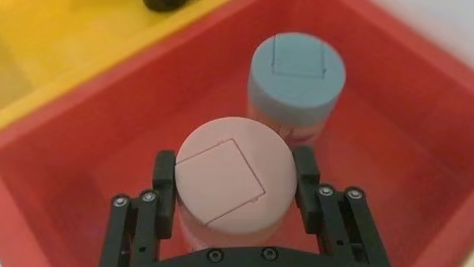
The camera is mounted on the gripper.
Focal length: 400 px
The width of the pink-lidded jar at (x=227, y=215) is 1.9 inches.
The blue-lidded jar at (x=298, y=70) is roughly 1.9 inches across.
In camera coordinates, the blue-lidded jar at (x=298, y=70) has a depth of 8.3 inches.
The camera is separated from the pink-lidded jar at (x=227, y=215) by 6.0 inches.
